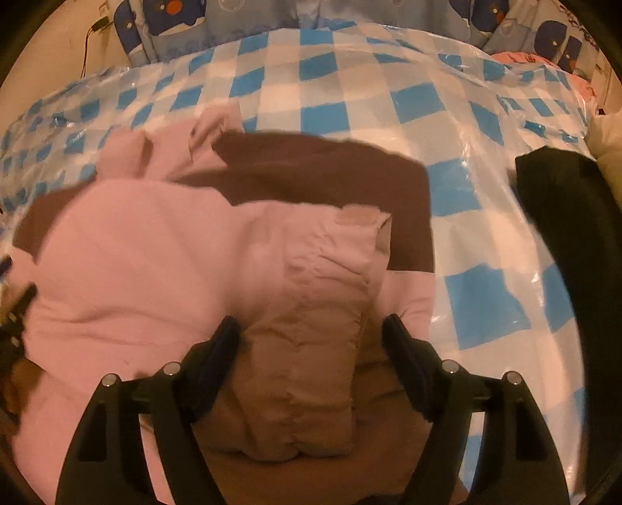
Input: Tell me how far it is between the tan ribbed cuff @ (303,373) and the surface at (386,388).
Output: approximately 4.3 centimetres
Input: Tell me how far it is between the surface at (326,251) and the surface at (268,104).
Output: approximately 26.2 centimetres
Input: Tell me how far it is between the surface at (378,124) and the surface at (284,246).
Output: approximately 19.9 centimetres
Input: Tell me how far it is between the surface at (423,293) and the surface at (326,431).
Output: approximately 8.6 centimetres
Input: Identify whichever of the surface at (326,251) and the surface at (423,293) lies farther from the camera.
Output: the surface at (423,293)
Input: how far away is the tan ribbed cuff @ (303,373) from the camera in this shot
Output: approximately 8.3 centimetres
